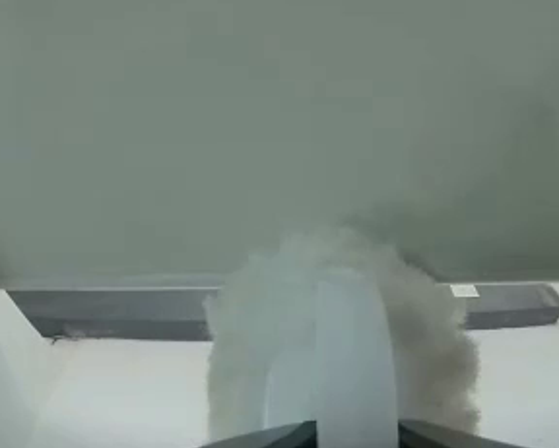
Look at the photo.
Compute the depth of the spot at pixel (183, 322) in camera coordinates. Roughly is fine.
41 centimeters
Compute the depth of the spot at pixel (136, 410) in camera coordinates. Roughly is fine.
34 centimeters
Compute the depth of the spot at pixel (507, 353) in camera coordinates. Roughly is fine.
33 centimeters
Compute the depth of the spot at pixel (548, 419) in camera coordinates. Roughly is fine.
23 centimeters
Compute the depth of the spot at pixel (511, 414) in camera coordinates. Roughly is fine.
25 centimeters
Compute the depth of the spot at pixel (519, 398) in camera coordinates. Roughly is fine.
27 centimeters
